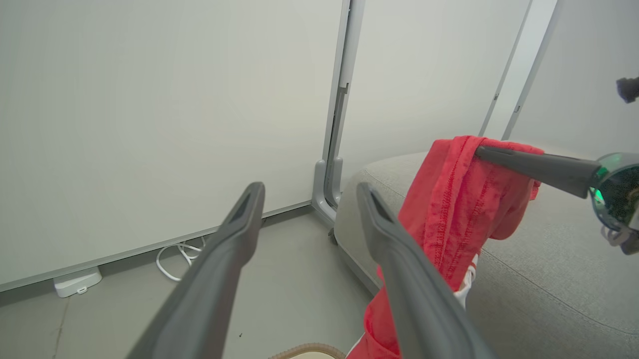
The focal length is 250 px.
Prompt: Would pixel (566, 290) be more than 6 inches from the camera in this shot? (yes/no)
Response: Yes.

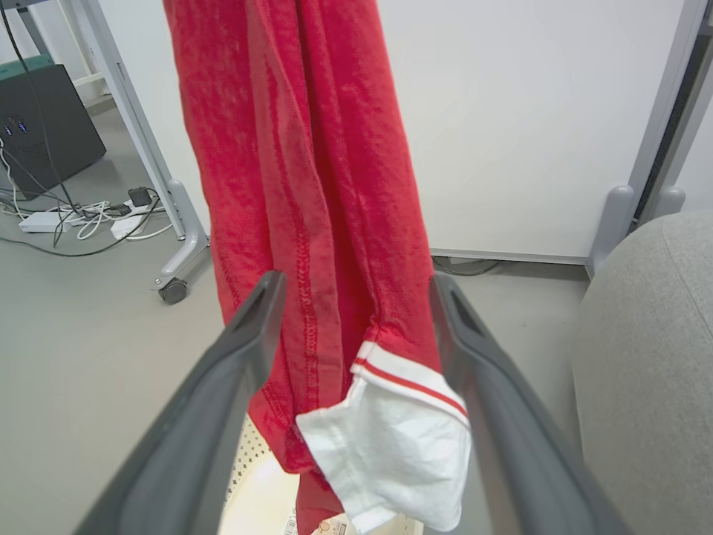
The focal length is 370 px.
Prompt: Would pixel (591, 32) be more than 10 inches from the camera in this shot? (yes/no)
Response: Yes.

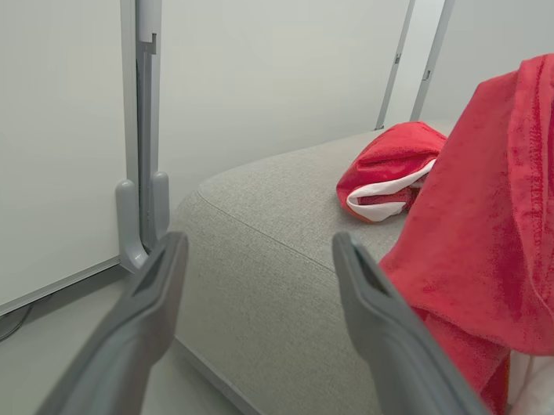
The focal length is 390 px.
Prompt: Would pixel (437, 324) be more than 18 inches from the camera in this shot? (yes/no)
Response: No.

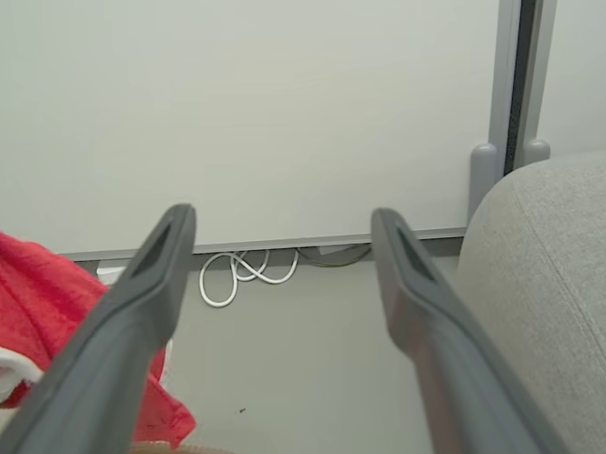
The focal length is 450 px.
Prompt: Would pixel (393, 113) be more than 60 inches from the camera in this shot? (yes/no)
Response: No.

